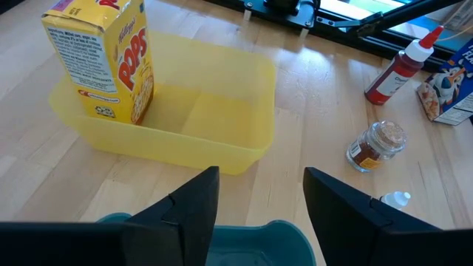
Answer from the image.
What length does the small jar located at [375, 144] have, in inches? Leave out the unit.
2.6
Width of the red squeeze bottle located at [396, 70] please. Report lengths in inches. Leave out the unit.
1.3
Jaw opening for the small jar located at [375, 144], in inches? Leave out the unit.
1.5
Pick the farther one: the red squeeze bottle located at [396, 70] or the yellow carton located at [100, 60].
red squeeze bottle
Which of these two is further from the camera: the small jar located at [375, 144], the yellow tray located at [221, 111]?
yellow tray
